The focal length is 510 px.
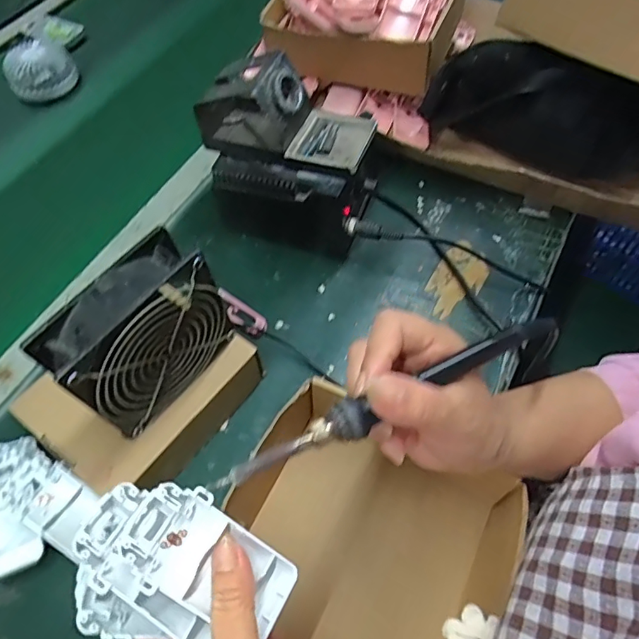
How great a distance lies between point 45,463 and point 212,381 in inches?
5.78

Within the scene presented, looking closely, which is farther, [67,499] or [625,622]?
[67,499]

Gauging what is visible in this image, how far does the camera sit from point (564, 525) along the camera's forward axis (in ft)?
0.953

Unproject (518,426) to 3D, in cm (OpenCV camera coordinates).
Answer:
(12.1, 6.5, 30.8)

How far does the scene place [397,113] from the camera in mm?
627

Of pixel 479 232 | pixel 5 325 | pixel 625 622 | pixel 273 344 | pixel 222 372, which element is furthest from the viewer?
pixel 5 325

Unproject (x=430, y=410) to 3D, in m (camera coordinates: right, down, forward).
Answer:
(0.055, 0.044, 0.248)

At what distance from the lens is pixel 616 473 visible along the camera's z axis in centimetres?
28.0

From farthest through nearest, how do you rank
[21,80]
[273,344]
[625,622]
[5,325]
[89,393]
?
[5,325], [21,80], [273,344], [89,393], [625,622]

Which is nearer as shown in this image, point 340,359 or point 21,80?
point 340,359

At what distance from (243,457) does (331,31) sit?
0.469 m

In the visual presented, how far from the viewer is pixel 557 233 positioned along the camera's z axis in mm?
545

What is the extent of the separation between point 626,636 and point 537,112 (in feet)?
1.607

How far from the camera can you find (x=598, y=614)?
250 millimetres

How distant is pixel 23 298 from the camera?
2.491ft

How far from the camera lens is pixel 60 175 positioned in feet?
2.279

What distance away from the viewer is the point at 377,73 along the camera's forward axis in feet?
1.989

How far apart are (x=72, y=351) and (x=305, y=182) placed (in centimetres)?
26.2

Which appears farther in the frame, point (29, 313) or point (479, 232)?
point (29, 313)

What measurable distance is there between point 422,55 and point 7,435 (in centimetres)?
56.3

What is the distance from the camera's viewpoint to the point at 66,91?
72.2 cm

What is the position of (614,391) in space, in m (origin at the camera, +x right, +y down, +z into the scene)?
(0.211, 0.051, 0.362)

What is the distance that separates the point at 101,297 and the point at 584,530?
31.2 centimetres
